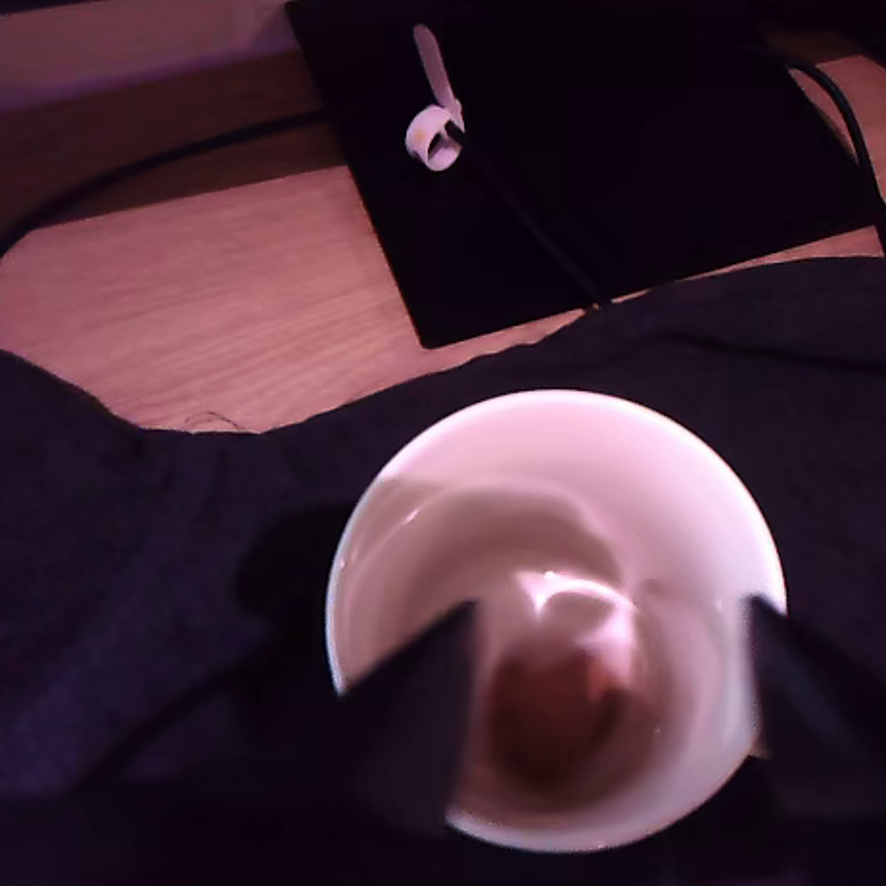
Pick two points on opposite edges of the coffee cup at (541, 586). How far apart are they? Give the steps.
Real span ≈ 8.1 cm
Endpoints: (418, 436), (712, 794)
Apparent span = sqrt((712 - 418)^2 + (794 - 436)^2) = 463 px
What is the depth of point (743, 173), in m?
0.319
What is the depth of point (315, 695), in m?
0.210
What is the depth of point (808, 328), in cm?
25.1
